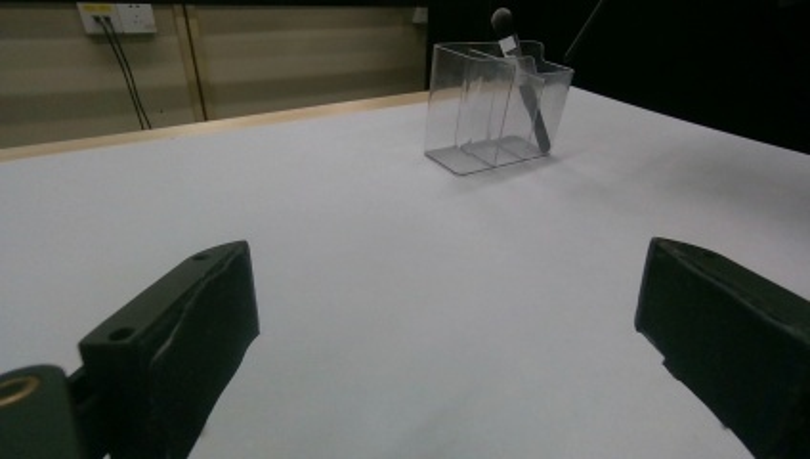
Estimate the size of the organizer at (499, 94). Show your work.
Real size ≈ 11.7 cm
Edges: (498, 44), (498, 165)
Apparent size = 165 − 44 = 121 px
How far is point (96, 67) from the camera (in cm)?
114.1
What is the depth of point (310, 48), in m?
1.472
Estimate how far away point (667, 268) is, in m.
0.083
